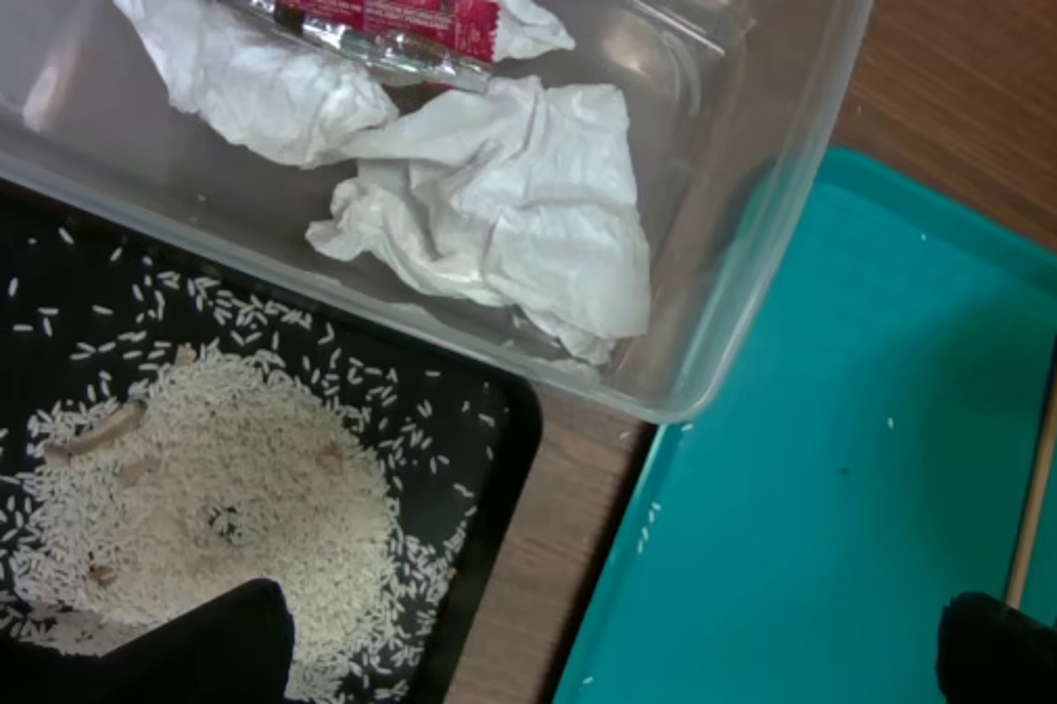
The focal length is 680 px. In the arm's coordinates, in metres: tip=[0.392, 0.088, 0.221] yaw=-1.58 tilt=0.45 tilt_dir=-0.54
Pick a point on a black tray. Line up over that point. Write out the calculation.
Black tray: at (5, 239)
Going straight down, the gripper lands at: (499, 415)
Gap right in the picture ≈ -0.191 m
Gap up in the picture ≈ 0.072 m
Picture right, in the arm's axes = (cos(yaw), sin(yaw)) = (cos(-1.58), sin(-1.58)) = (-0.009, -1.000)
Picture up, in the arm's axes = (-sin(yaw), cos(yaw)) = (1.000, -0.009)
Move = gap right × picture right + gap up × picture up = -0.191 × (-0.009, -1.000) + 0.072 × (1.000, -0.009) = (0.074, 0.190) m
Target = tip + move = (0.392, 0.088) + (0.074, 0.190) = (0.466, 0.278) m
Distance to move = √(0.074² + 0.190²) = 0.204 m
Lined up to begin with (within 0.02 m)? 0.204 ≥ 0.02, so no
